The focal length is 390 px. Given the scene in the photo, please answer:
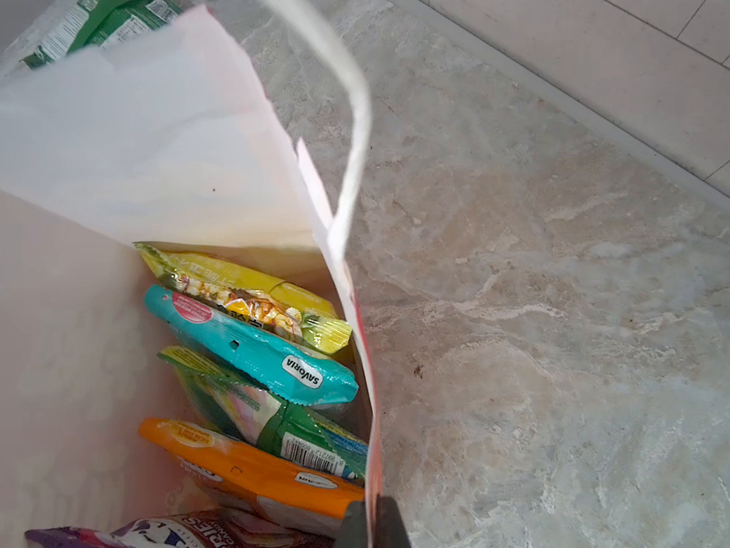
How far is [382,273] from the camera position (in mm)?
358

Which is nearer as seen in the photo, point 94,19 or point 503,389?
point 503,389

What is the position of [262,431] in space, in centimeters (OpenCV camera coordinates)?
(-5.7, 8.3, 21.3)

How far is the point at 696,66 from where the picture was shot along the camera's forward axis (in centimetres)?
31.3

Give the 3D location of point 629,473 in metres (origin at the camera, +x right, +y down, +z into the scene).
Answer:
(0.209, 0.148, 0.292)

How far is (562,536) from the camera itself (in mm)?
285

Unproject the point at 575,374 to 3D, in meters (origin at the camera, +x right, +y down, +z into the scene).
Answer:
(0.177, 0.080, 0.316)

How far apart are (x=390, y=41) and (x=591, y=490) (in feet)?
1.441

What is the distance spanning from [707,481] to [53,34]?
72.9 cm

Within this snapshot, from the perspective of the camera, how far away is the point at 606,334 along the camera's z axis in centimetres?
32.3

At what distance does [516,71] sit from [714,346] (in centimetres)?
29.8

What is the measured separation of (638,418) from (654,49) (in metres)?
0.282

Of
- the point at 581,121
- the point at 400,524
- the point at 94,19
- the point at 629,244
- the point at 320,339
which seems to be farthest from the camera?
the point at 94,19

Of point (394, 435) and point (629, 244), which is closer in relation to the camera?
point (394, 435)

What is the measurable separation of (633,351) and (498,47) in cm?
32.3

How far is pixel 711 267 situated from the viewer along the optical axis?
329 mm

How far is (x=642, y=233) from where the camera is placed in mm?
343

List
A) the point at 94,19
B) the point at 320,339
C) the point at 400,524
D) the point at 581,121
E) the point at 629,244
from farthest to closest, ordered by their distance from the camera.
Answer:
the point at 94,19, the point at 581,121, the point at 629,244, the point at 320,339, the point at 400,524

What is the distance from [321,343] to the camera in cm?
20.0

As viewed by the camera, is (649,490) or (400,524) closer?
(400,524)

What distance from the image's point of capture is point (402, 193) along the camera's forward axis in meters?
0.378

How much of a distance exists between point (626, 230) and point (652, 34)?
0.479ft

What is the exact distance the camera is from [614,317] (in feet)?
1.069
